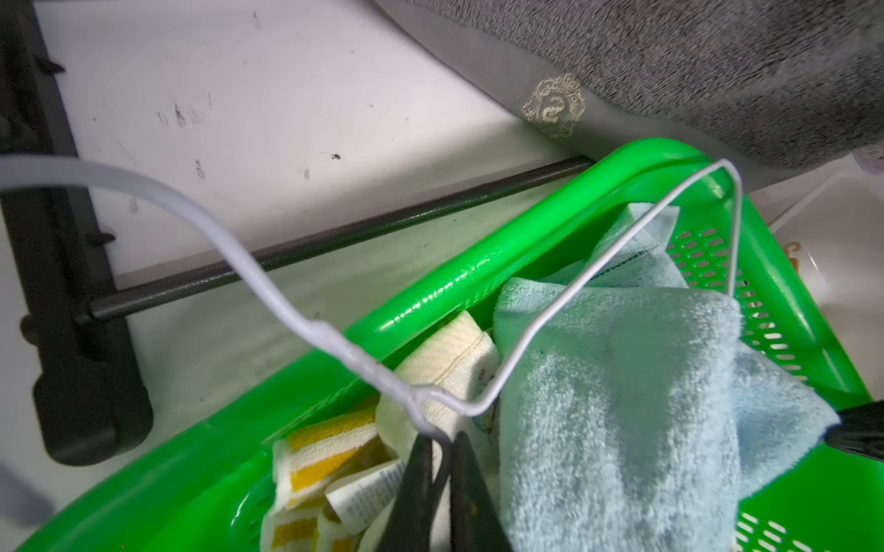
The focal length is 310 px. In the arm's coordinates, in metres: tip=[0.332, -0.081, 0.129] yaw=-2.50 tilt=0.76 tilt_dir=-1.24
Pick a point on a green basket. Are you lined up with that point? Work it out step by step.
Green basket: at (167, 497)
Going straight down, the gripper lands at: (391, 397)
Gap right in the image ≈ -0.078 m
Gap up in the image ≈ -0.013 m
Image right, in the arm's axes = (cos(yaw), sin(yaw)) = (cos(-2.50), sin(-2.50)) = (-0.801, -0.598)
Image up, in the arm's axes = (-sin(yaw), cos(yaw)) = (0.598, -0.801)
Move = gap right * image right + gap up * image up = -0.078 * (-0.801, -0.598) + (-0.013) * (0.598, -0.801) = (0.055, 0.057) m
Target = tip + move = (0.332, -0.081) + (0.055, 0.057) = (0.387, -0.024) m
Distance to move = sqrt(0.055^2 + 0.057^2) = 0.079 m
Lined up (within 0.02 m)? 0.079 >= 0.02, so no
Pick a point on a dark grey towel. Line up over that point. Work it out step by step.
Dark grey towel: at (765, 73)
Going straight down, the gripper lands at: (391, 397)
Gap right in the image ≈ 0.196 m
Gap up in the image ≈ 0.173 m
Image right, in the arm's axes = (cos(yaw), sin(yaw)) = (cos(-2.50), sin(-2.50)) = (-0.801, -0.598)
Image up, in the arm's axes = (-sin(yaw), cos(yaw)) = (0.598, -0.801)
Move = gap right * image right + gap up * image up = 0.196 * (-0.801, -0.598) + 0.173 * (0.598, -0.801) = (-0.054, -0.256) m
Target = tip + move = (0.332, -0.081) + (-0.054, -0.256) = (0.278, -0.337) m
Distance to move = sqrt((-0.054)^2 + (-0.256)^2) = 0.262 m
Lined up before moving (within 0.02 m)? 0.262 >= 0.02, so no
